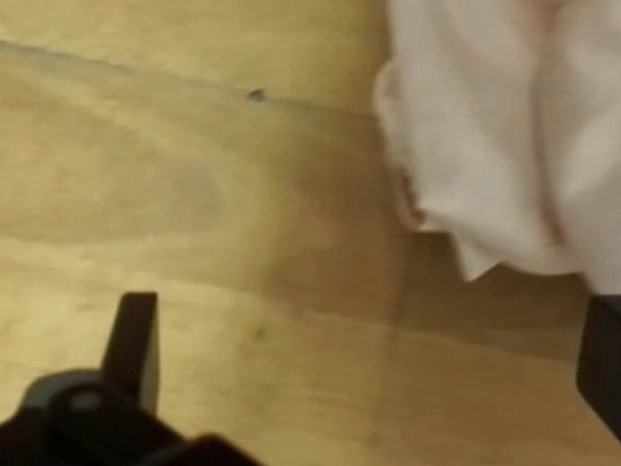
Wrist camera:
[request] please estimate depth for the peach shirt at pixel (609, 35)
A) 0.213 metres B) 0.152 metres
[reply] A
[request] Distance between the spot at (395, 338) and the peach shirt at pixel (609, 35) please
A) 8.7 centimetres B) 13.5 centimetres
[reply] B
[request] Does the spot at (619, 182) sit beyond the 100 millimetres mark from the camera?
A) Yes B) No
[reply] A
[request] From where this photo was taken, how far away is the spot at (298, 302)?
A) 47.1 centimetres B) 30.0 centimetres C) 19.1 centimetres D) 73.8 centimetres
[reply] B
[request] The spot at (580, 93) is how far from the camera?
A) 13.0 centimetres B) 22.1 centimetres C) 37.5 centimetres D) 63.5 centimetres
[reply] B
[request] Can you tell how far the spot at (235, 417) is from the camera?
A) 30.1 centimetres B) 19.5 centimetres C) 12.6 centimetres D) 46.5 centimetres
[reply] A
